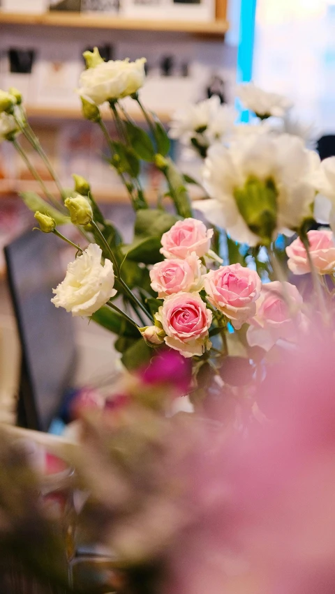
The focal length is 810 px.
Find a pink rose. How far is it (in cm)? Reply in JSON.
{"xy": [276, 316], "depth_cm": 54.8}
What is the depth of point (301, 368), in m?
0.409
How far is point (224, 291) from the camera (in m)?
0.529
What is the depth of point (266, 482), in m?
0.399
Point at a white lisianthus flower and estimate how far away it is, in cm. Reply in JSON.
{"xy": [258, 186], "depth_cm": 44.7}
